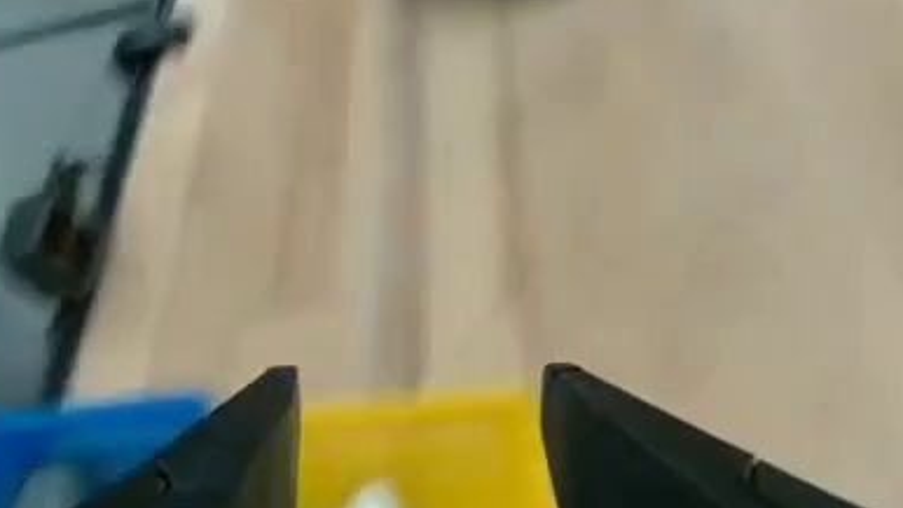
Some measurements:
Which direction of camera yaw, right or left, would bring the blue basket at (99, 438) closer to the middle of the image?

left

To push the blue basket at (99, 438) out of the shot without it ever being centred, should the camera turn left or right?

right

